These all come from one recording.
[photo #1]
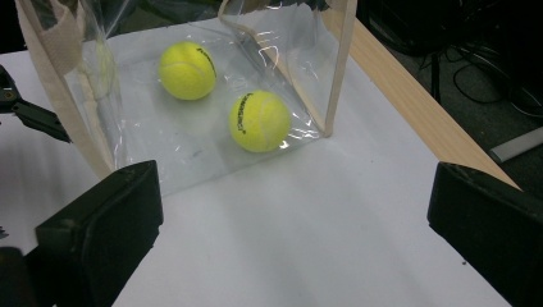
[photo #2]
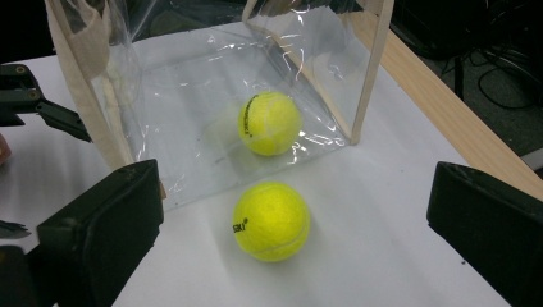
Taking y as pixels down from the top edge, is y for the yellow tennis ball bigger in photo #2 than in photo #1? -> yes
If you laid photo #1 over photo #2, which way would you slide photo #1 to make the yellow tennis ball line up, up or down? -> down
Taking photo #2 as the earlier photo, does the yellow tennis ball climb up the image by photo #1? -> yes
